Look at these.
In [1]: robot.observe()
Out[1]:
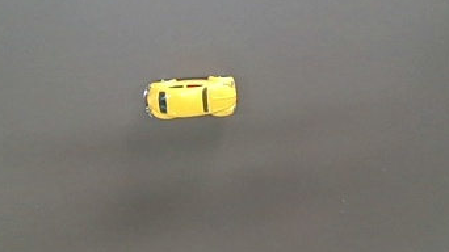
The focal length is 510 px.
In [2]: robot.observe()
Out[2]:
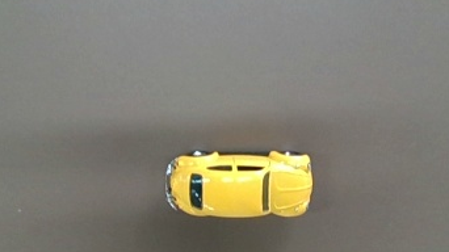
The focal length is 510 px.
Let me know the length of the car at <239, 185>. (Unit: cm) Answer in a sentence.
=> It's about 10.9 cm long.
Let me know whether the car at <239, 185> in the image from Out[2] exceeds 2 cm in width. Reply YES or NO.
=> YES
